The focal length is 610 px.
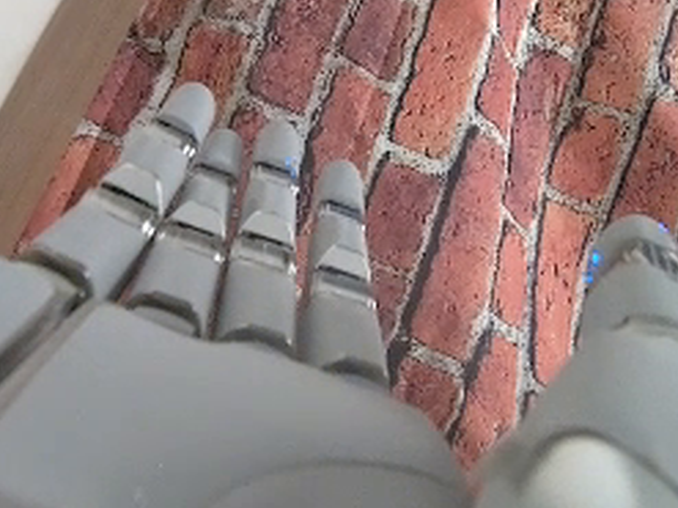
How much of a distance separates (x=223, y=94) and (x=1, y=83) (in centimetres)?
26.4

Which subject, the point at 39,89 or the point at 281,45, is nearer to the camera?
the point at 39,89

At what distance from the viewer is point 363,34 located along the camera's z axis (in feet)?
1.899

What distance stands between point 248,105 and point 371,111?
0.382 feet

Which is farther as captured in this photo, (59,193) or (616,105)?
(616,105)

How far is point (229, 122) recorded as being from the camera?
557 mm

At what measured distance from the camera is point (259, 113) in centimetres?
55.7

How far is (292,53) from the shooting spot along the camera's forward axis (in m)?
0.568

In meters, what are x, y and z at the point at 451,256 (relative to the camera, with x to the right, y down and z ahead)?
(0.101, 0.000, 0.565)

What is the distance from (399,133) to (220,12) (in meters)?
0.204

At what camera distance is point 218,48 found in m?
0.566

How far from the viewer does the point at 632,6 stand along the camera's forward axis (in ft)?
2.213

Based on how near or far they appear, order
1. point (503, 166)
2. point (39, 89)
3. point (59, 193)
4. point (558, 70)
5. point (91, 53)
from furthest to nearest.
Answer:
point (558, 70)
point (503, 166)
point (59, 193)
point (91, 53)
point (39, 89)

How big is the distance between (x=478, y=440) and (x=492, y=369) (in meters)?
0.059

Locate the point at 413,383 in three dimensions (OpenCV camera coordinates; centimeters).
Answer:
(6.4, 10.4, 55.9)

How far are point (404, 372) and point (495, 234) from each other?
0.147 metres

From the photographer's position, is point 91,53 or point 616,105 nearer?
point 91,53

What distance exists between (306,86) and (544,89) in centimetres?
27.8

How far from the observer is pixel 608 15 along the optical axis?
67.5cm

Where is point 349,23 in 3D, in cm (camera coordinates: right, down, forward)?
(0.9, -20.8, 57.8)

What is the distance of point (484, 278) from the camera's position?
0.574 meters

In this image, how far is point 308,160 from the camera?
1.828 feet

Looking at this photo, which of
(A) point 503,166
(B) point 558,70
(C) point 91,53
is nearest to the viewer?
(C) point 91,53
